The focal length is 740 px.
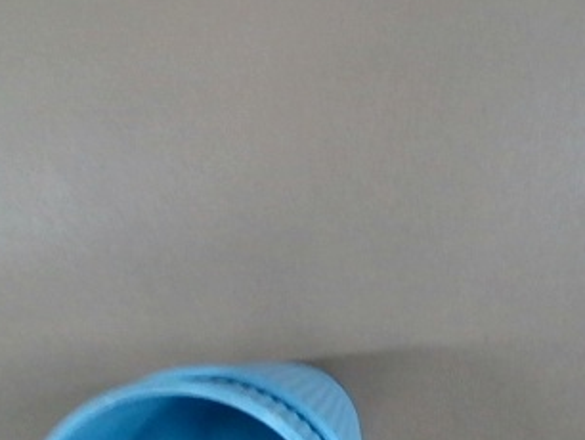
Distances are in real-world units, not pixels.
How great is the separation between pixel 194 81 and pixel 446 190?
0.107 metres

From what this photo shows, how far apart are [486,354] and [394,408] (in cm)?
4.1

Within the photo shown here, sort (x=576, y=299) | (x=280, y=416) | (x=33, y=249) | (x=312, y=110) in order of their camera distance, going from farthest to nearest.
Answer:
1. (x=33, y=249)
2. (x=312, y=110)
3. (x=576, y=299)
4. (x=280, y=416)

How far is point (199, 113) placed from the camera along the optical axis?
0.298 meters

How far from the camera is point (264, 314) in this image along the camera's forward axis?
29.0cm

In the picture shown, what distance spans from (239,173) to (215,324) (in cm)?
6.0

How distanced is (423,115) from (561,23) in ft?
0.198

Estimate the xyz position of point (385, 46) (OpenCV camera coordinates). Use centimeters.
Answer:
(3.6, -6.5, 28.5)

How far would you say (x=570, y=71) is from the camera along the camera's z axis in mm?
272

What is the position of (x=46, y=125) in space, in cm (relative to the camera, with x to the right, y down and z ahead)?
(-9.9, -3.8, 31.0)

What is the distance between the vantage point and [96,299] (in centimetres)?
30.5

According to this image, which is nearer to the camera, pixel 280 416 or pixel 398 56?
pixel 280 416

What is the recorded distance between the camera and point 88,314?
305 millimetres

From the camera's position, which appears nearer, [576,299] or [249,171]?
[576,299]

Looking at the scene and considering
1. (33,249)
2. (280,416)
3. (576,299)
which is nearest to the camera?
(280,416)

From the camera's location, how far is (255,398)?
174 mm

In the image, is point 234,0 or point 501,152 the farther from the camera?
point 234,0

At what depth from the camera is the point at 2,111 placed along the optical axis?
314 millimetres

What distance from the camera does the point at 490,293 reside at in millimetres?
275

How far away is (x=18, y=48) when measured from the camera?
0.313 m

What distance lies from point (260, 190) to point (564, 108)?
119 millimetres

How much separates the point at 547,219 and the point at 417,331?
6.5 cm

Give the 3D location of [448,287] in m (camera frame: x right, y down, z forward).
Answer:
(0.060, 0.026, 0.278)
